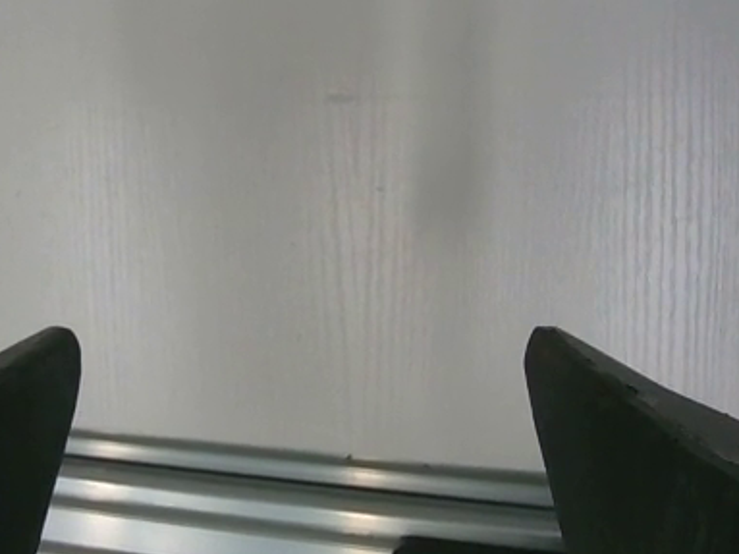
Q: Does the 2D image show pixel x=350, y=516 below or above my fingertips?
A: below
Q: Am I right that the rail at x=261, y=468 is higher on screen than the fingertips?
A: nope
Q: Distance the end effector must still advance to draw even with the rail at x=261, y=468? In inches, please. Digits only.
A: 2.9
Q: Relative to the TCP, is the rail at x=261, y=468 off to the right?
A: nope
